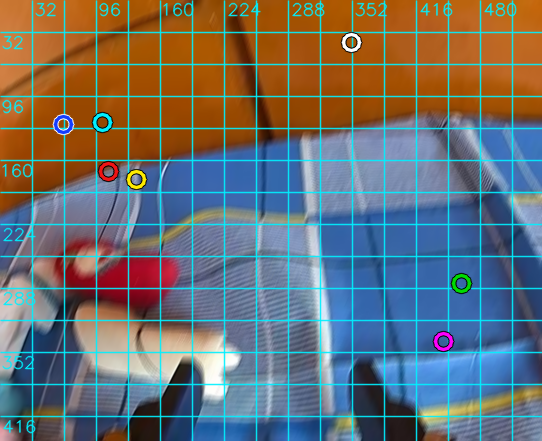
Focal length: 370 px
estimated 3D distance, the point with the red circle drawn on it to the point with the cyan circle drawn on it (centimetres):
6.0
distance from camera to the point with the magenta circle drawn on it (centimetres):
18.5
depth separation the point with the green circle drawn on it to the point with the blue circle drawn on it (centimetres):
17.3
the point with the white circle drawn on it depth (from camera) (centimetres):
32.6
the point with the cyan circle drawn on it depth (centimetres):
38.6
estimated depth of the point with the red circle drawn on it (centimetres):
38.8
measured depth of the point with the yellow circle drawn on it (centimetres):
35.6
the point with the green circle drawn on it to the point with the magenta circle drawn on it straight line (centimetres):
4.6
